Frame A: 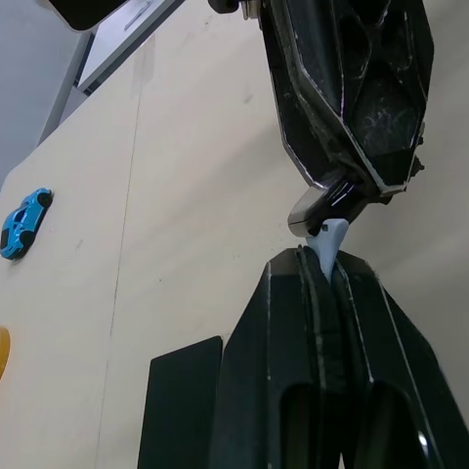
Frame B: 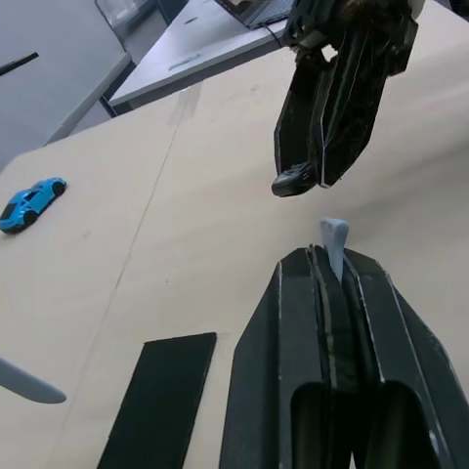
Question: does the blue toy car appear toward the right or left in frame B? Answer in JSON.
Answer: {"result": "left"}

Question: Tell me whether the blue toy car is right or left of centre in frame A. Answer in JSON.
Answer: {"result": "left"}

